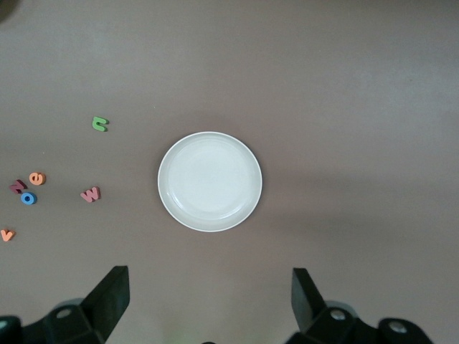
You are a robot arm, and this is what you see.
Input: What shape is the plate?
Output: The plate is round.
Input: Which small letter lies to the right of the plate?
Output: None does; the small letters are all to the left of the plate.
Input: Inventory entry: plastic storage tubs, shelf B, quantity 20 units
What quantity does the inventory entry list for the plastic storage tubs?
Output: The entry lists 20 units.
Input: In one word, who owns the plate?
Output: Unknown
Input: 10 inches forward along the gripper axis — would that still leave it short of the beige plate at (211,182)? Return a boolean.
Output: true
